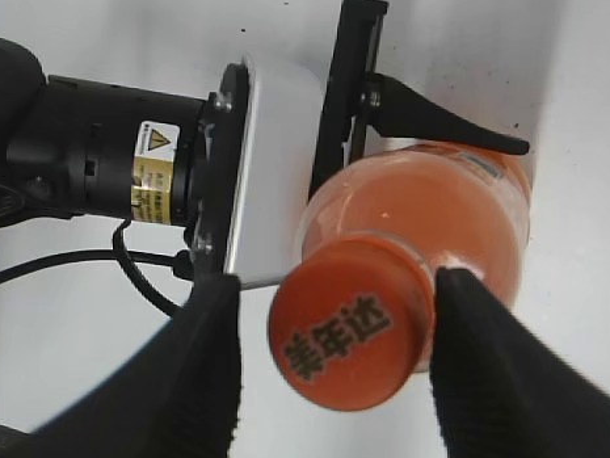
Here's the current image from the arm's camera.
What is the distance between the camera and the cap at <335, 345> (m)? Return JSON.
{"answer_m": 0.114}

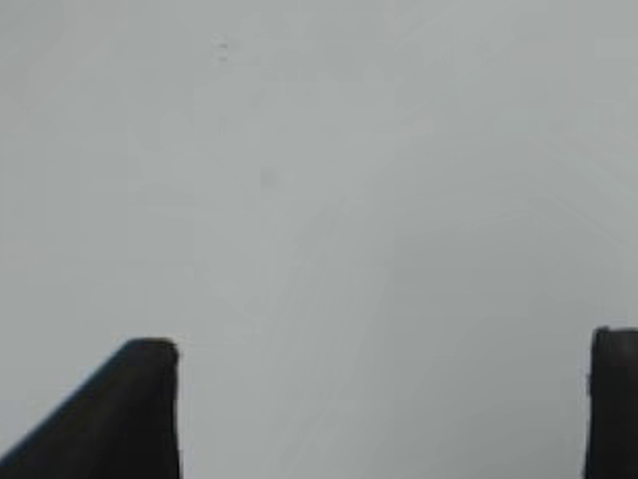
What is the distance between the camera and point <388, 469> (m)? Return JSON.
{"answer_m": 0.345}

